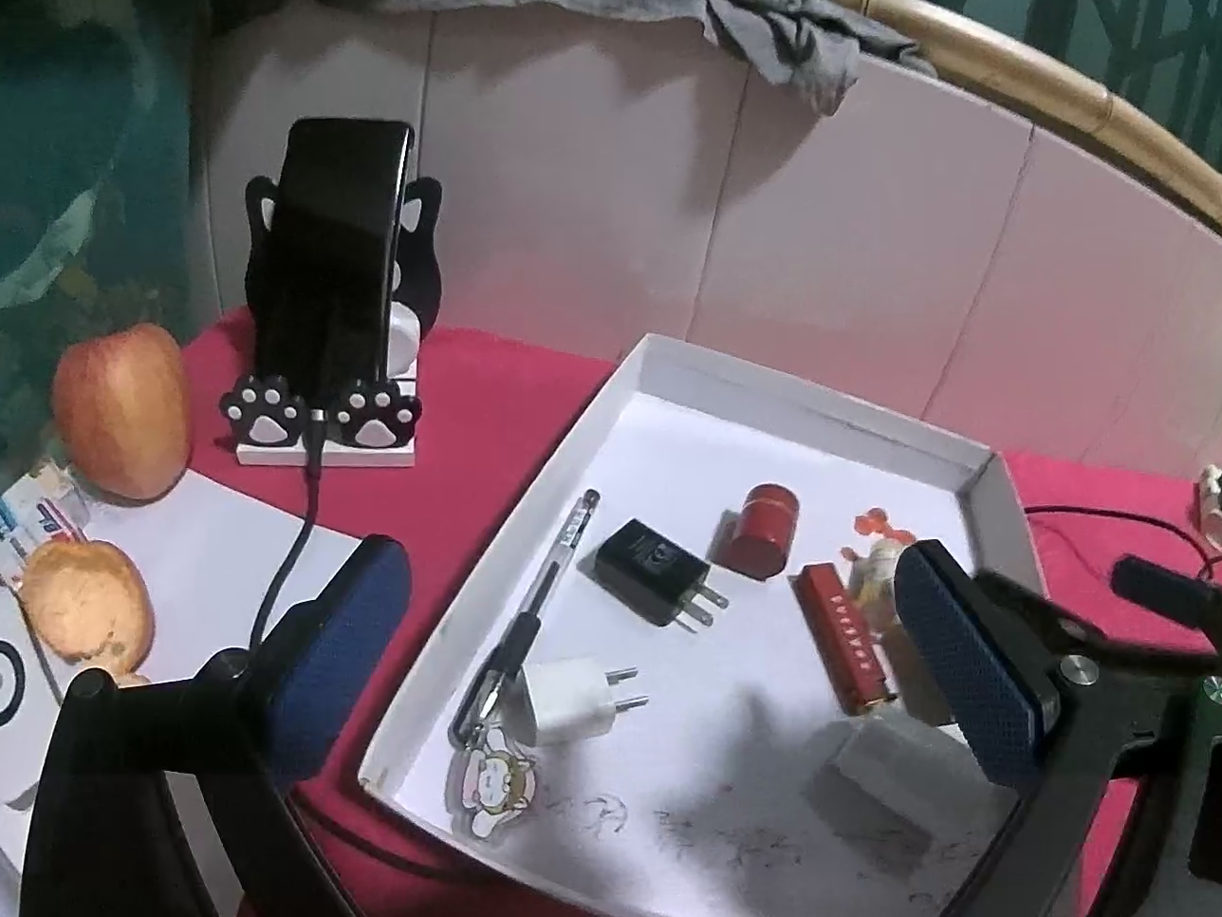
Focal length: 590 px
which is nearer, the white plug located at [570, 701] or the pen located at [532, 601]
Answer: the white plug
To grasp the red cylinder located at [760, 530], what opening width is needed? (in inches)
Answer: 1.1 inches
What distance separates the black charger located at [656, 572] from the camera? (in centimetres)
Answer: 23.5 centimetres
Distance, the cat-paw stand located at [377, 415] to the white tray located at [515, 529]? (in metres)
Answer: 0.097 metres
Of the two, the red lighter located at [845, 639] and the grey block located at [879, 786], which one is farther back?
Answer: the red lighter
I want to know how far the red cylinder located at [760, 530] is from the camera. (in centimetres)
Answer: 25.9 centimetres
